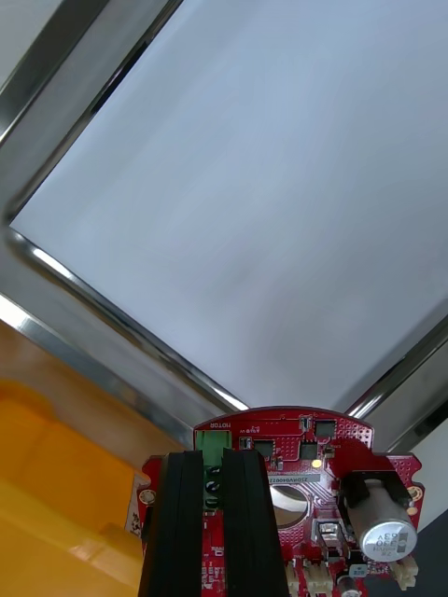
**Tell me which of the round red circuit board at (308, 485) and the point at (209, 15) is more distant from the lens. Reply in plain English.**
Of the round red circuit board at (308, 485) and the point at (209, 15), the camera is farther from the point at (209, 15).

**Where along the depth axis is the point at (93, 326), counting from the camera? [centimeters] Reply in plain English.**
Seen from the camera, the point at (93, 326) lies at a depth of 18.4 cm.

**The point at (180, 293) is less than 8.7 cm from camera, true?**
No.

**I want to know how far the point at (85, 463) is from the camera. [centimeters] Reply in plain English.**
The point at (85, 463) lies at roughly 20.0 cm from the camera.

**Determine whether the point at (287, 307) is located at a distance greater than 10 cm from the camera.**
Yes.

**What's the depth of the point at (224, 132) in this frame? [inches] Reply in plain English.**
The point at (224, 132) is at a depth of 6.9 in.

